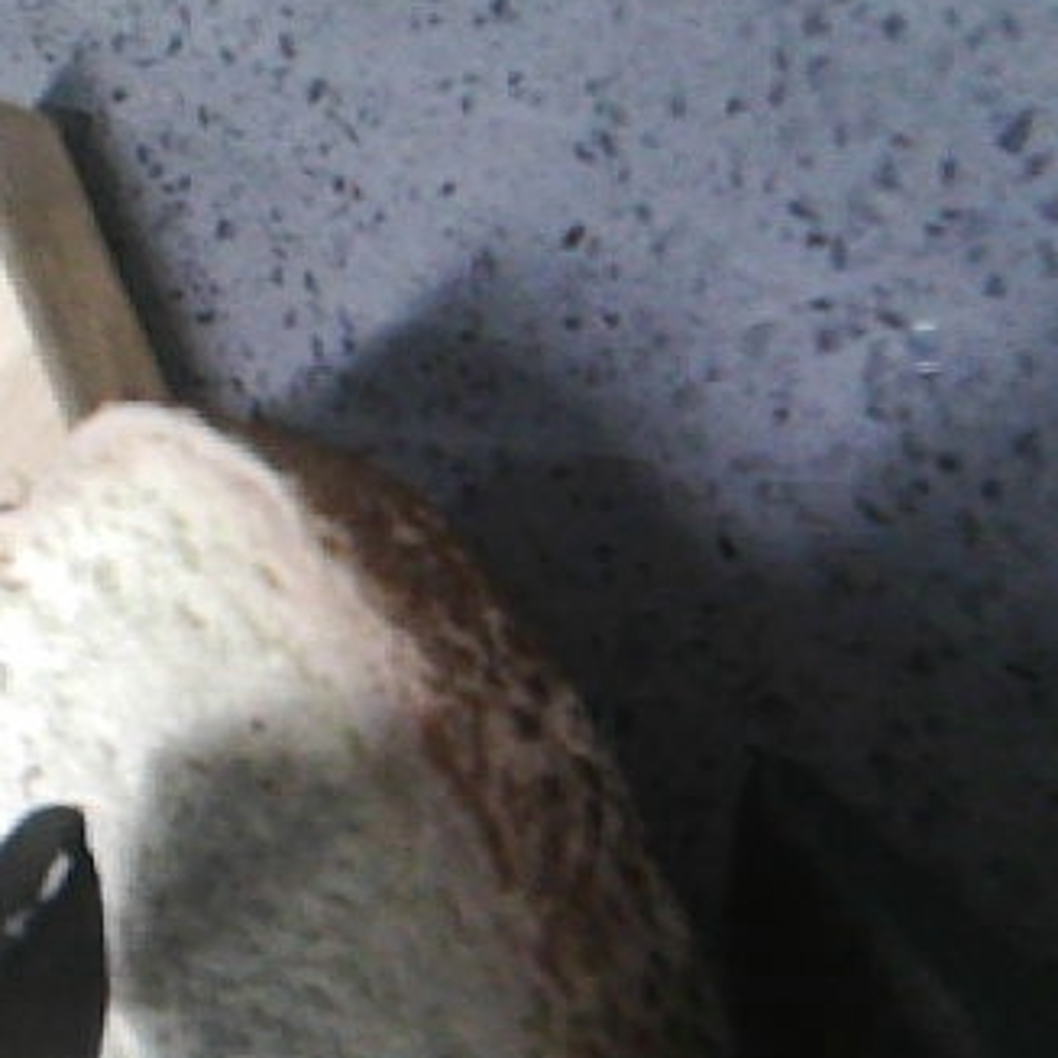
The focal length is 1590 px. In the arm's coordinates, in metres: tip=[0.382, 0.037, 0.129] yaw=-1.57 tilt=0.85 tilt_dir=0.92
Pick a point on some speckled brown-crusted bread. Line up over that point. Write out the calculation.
Speckled brown-crusted bread: at (415, 1043)
Where the gripper would land: (441, 911)
Error right in the image ≈ 0.003 m
Error up in the image ≈ -0.007 m
Image right, in the arm's axes = (cos(yaw), sin(yaw)) = (cos(-1.57), sin(-1.57)) = (0.001, -1.000)
Image up, in the arm's axes = (-sin(yaw), cos(yaw)) = (1.000, 0.001)
Move = error right * image right + error up * image up = 0.003 * (0.001, -1.000) + (-0.007) * (1.000, 0.001) = (-0.007, -0.003) m
New position = tip + move = (0.382, 0.037) + (-0.007, -0.003) = (0.375, 0.034) m
Length of the move = sqrt((-0.007)^2 + (-0.003)^2) = 0.008 m
Lined up already (within 0.02 m)? 0.008 < 0.02, so yes
